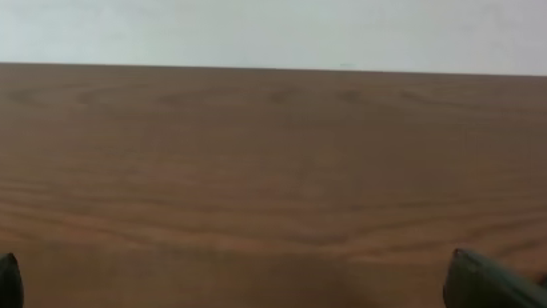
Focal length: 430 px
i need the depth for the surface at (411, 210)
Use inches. Roughly 14.8 in
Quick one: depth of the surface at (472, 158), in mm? Roughly 447 mm
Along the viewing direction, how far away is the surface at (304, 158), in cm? Roughly 43.2 cm
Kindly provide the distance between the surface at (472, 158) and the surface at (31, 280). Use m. Roughly 0.405 m
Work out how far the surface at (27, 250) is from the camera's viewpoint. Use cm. Roughly 31.3 cm
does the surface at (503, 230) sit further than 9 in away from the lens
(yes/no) Yes
